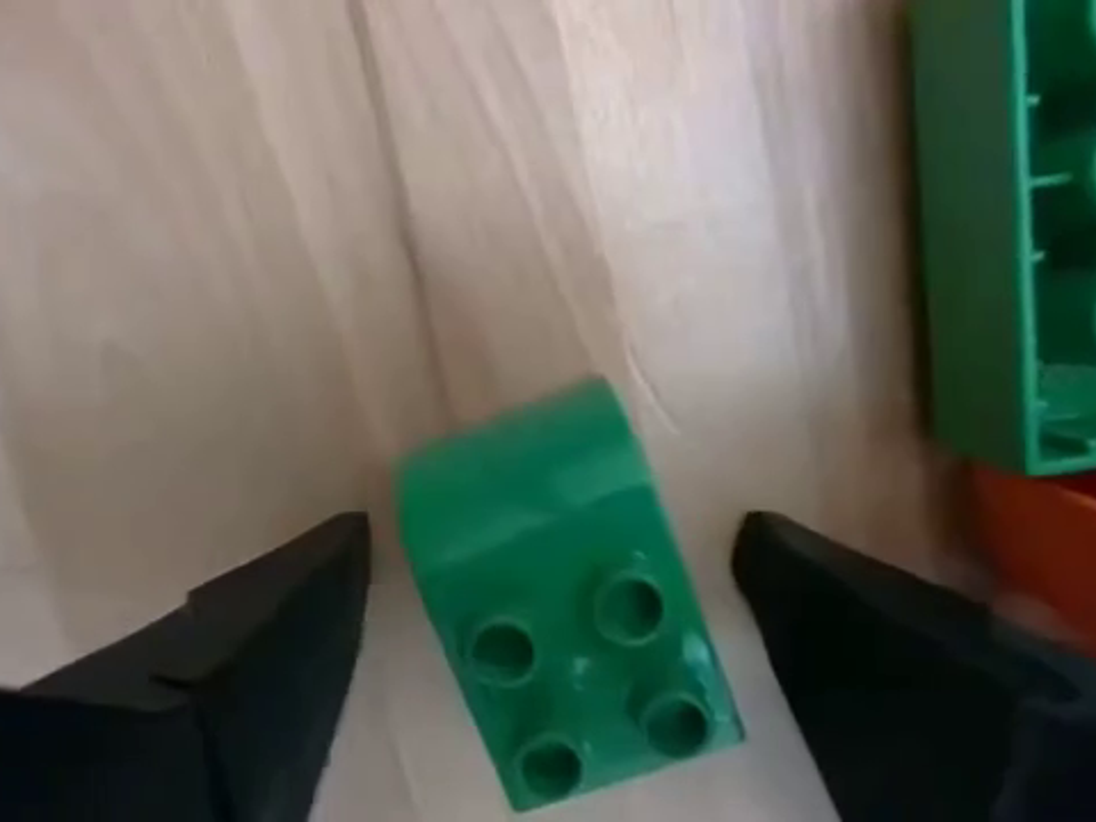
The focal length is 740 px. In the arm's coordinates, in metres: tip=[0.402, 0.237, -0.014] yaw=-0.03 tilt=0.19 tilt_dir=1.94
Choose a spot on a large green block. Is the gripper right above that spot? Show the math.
Large green block: at (1078, 229)
Spot straight below the gripper: (570, 539)
Offset right in the image: about 0.058 m
Offset up in the image: about 0.044 m
Image right, in the arm's axes = (cos(yaw), sin(yaw)) = (cos(-0.03), sin(-0.03)) = (1.000, -0.030)
Image up, in the arm's axes = (-sin(yaw), cos(yaw)) = (0.030, 1.000)
Move = offset right * image right + offset up * image up = 0.058 * (1.000, -0.030) + 0.044 * (0.030, 1.000) = (0.059, 0.042) m
Target = tip + move = (0.402, 0.237) + (0.059, 0.042) = (0.461, 0.279) m
Length of the move = sqrt(0.059^2 + 0.042^2) = 0.072 m
Lined up (within 0.02 m)? 0.072 >= 0.02, so no
